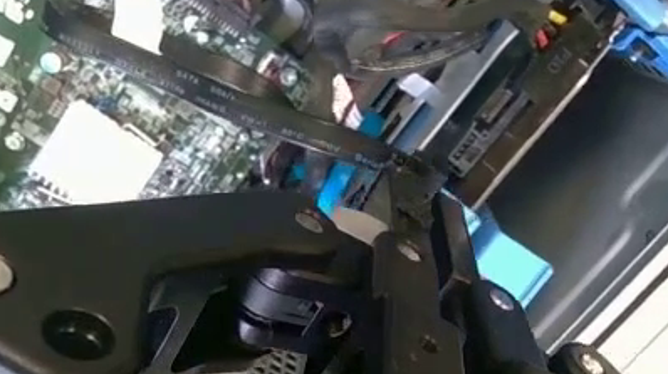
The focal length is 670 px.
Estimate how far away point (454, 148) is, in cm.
18.5
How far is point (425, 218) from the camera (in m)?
0.14
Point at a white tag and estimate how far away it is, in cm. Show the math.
Location: (138, 7)
Endpoints: (114, 16), (164, 20)
Size in pixels = sqrt((164 - 114)^2 + (20 - 16)^2) = 50 px
True size ≈ 2.1 cm
Depth = focal length * true size / size in pixels = 670 * 2.1 / 50 = 28.1 cm
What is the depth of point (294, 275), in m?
0.10
